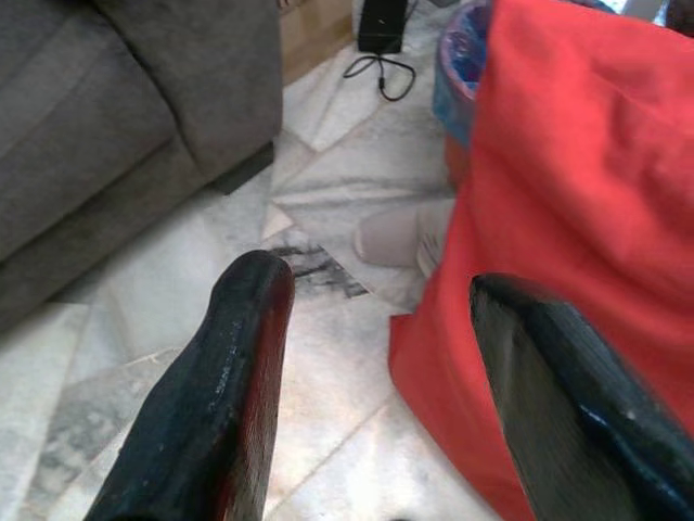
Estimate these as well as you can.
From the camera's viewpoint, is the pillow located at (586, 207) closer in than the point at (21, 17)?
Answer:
Yes.
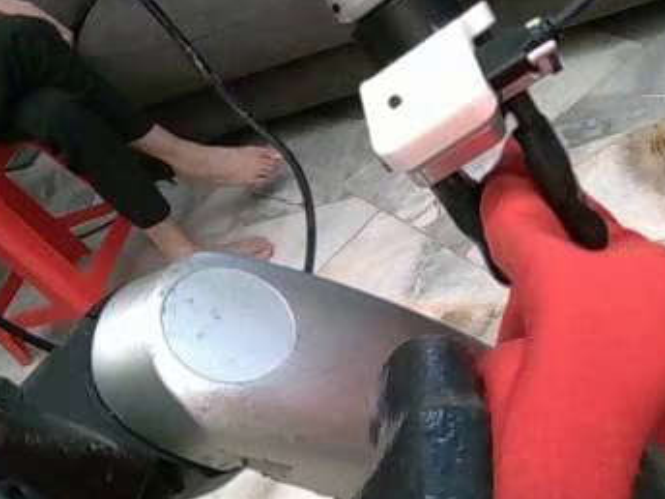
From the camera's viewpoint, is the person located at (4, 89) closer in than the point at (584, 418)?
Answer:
No.
